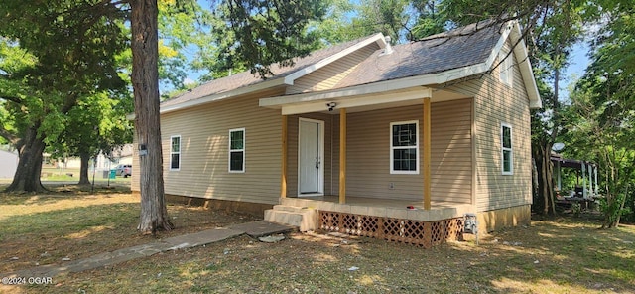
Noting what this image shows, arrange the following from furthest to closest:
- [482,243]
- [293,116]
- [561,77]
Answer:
[561,77]
[293,116]
[482,243]

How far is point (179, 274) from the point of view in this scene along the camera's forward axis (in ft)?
16.4

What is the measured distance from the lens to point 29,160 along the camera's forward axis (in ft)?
55.4

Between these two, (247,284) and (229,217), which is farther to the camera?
(229,217)

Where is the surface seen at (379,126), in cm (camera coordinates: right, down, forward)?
(156, -51, 961)

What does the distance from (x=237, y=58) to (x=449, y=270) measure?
666cm

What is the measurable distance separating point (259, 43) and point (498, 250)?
6748 millimetres

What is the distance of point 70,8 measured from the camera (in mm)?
8648

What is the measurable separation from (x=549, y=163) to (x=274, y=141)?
9670 mm

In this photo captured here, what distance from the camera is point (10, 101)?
15789 mm

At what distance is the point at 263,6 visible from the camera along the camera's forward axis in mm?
8734

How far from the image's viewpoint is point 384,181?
9.40 meters

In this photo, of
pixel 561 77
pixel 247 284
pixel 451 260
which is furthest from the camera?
pixel 561 77

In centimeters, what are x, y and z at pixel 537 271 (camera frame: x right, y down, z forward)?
(317, 179, 551)

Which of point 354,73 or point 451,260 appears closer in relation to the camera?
point 451,260

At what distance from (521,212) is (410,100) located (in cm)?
497

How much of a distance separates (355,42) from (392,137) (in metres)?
3.57

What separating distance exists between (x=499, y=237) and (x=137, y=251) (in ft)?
23.2

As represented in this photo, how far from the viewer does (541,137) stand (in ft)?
42.7

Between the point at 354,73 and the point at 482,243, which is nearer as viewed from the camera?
the point at 482,243

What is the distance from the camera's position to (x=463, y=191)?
814 cm

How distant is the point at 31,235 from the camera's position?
746cm

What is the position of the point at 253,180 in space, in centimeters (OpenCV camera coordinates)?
(-174, 91, 1041)
